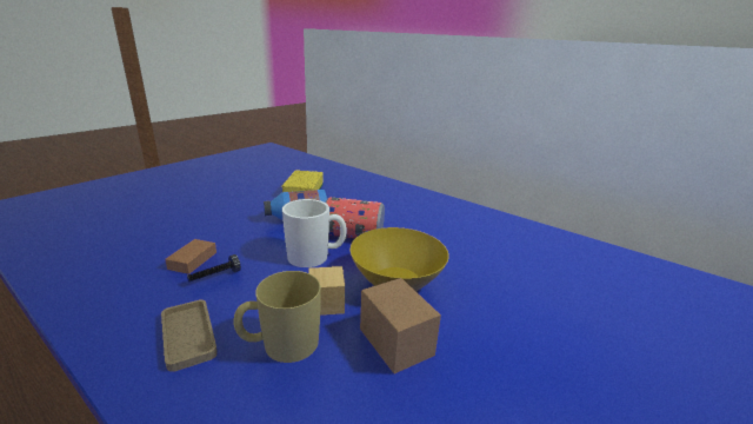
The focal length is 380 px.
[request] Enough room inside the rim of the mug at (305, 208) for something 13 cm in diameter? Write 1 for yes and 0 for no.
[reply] 0
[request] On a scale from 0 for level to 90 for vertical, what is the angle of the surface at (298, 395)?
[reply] 0 deg
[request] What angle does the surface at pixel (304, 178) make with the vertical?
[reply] 90 deg
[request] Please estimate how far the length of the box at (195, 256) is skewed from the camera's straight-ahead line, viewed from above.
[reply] 14 deg
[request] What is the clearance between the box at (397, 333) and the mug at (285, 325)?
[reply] 5 cm
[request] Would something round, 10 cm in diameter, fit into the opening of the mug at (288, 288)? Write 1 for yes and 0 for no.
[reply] 0
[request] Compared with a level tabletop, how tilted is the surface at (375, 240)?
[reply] 61 deg
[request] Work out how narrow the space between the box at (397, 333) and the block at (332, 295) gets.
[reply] 4 cm
